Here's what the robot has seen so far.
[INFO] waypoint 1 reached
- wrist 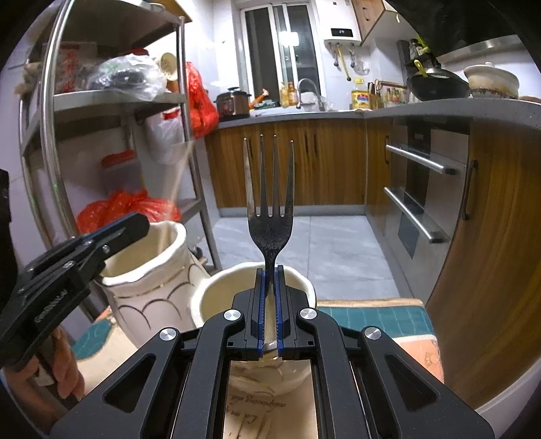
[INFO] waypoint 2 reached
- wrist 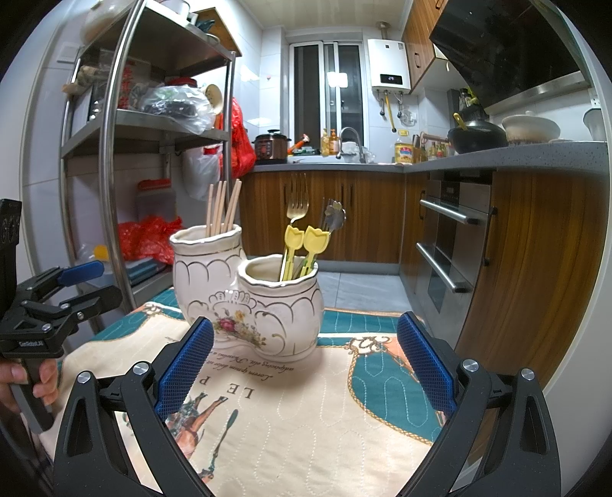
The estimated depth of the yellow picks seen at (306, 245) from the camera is 234 mm.
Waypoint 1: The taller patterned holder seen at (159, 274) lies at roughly 108 mm from the camera.
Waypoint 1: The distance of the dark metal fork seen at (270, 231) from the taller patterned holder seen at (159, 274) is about 71 mm.
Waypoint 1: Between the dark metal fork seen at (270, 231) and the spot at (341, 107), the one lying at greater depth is the spot at (341, 107).
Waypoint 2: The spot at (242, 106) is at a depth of 1582 mm.
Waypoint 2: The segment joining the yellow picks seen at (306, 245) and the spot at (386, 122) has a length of 2062 mm.
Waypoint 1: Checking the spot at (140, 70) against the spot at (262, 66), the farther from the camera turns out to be the spot at (262, 66).
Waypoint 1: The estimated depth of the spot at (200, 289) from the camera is 133 mm.
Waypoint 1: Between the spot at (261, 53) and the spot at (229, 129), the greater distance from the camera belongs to the spot at (261, 53).
